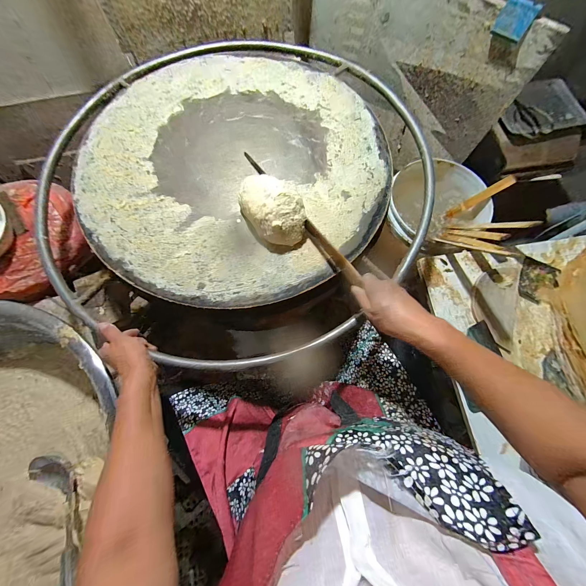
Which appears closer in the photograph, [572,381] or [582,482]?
[582,482]

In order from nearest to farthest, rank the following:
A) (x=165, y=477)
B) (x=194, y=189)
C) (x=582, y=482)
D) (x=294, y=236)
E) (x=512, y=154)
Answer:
(x=582, y=482), (x=165, y=477), (x=294, y=236), (x=194, y=189), (x=512, y=154)

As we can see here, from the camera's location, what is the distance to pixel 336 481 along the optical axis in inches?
8.86

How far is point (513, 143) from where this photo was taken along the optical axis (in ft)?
3.272

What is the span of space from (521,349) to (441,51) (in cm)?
76.5

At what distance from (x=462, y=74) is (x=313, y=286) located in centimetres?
71.4

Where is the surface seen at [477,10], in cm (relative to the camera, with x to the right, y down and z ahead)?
(40.9, -62.5, 56.9)

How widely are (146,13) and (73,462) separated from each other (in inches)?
43.03

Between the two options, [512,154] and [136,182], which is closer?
[136,182]

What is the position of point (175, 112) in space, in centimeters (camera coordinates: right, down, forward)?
(-25.7, -39.8, 56.6)

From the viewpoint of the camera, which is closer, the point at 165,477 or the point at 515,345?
the point at 165,477

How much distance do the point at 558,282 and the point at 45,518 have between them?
123.3 centimetres

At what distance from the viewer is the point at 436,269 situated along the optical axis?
2.109ft

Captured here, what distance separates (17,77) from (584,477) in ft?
4.699

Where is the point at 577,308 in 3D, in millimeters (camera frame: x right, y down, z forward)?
(659, 35, 596)

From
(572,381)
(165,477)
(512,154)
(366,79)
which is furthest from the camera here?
(512,154)

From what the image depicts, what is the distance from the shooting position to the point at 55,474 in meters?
0.525

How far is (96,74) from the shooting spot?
76.1cm

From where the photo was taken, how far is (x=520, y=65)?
1.952 feet

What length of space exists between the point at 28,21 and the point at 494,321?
1354 mm

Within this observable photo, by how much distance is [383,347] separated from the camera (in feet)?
1.754

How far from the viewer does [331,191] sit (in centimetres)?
51.1

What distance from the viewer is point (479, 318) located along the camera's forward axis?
0.610 meters
